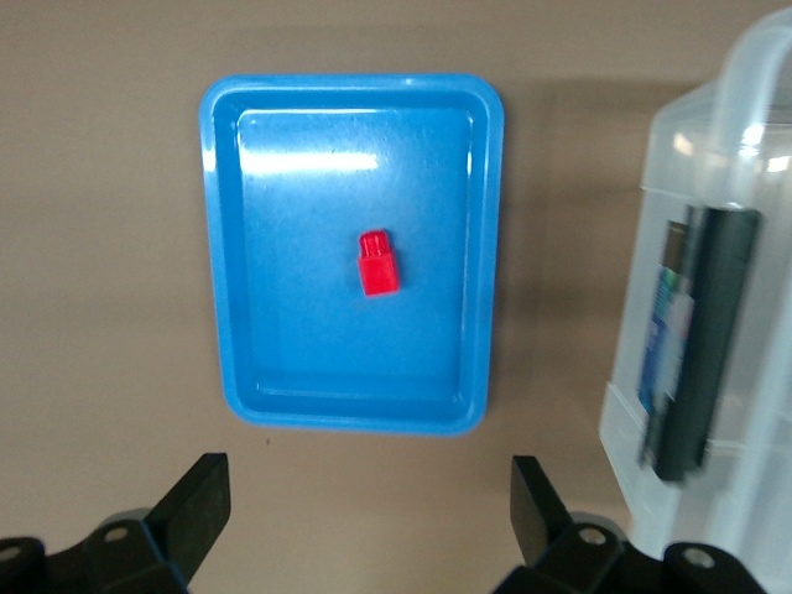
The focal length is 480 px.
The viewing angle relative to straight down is 15°.
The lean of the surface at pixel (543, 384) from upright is 90°.
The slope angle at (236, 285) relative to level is 65°.
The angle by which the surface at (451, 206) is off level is 0°.
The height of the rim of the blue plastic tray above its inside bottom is 1.1 in.
